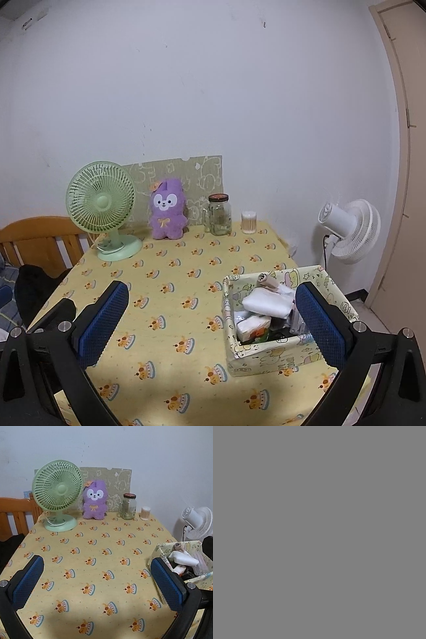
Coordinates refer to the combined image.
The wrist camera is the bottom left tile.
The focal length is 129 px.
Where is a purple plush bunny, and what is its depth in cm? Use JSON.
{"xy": [94, 500], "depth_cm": 69.4}
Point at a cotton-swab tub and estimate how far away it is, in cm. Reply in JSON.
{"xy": [146, 513], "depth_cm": 71.9}
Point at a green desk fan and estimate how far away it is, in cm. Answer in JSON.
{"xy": [57, 492], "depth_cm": 47.6}
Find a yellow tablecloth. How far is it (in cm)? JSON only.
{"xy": [94, 551], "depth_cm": 47.2}
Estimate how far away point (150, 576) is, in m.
0.353
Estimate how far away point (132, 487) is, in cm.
77.8
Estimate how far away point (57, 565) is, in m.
0.398
